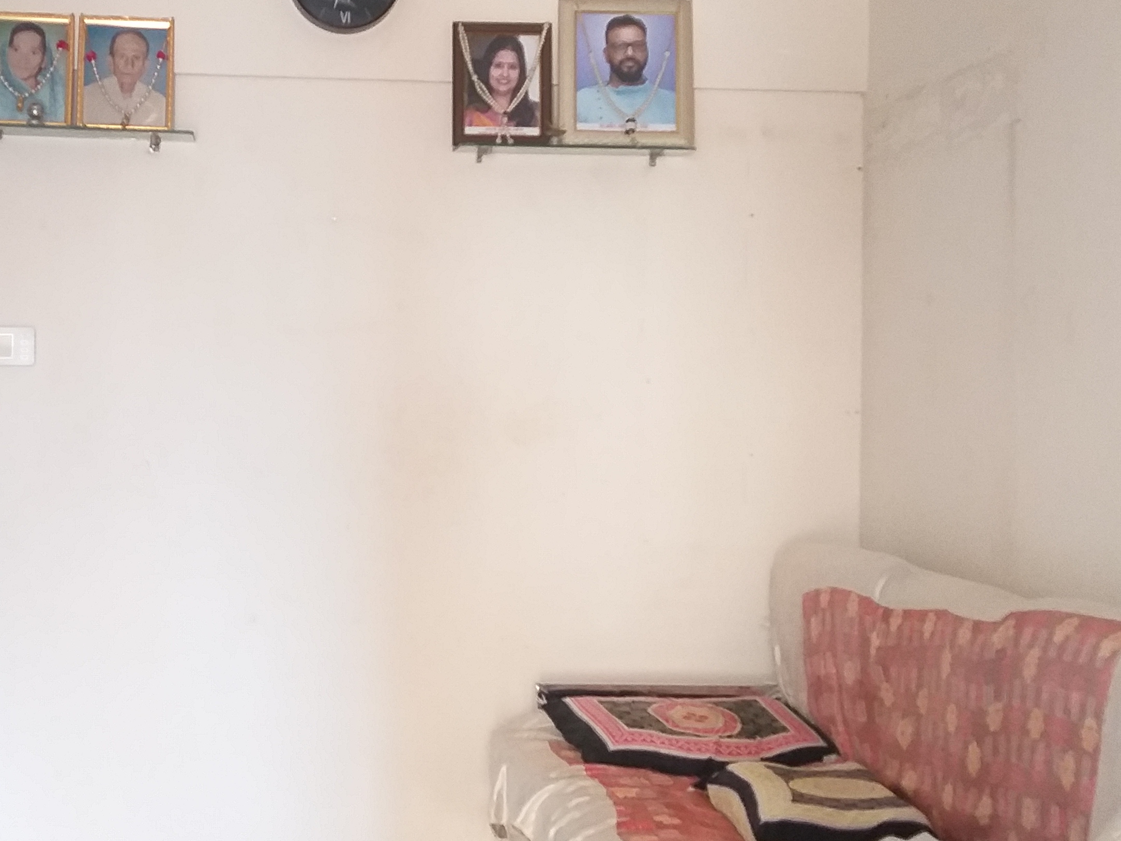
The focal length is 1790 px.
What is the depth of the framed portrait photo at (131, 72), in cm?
425.2
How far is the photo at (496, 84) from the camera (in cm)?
423.7
